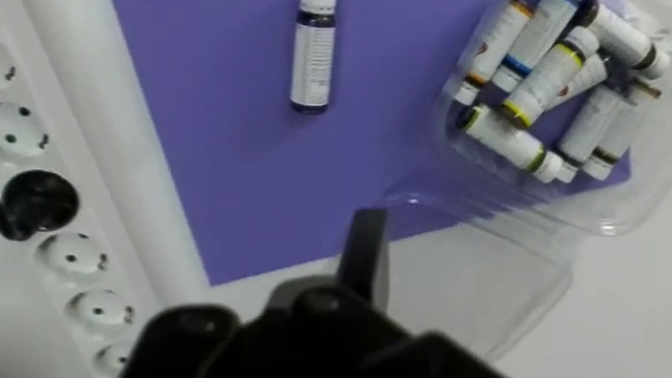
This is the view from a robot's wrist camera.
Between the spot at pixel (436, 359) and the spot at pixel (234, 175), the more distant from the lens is the spot at pixel (234, 175).
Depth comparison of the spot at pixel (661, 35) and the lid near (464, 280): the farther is the lid near (464, 280).
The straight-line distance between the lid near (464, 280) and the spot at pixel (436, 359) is 46.3 cm.
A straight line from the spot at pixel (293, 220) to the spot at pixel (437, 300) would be 13.4 cm long.
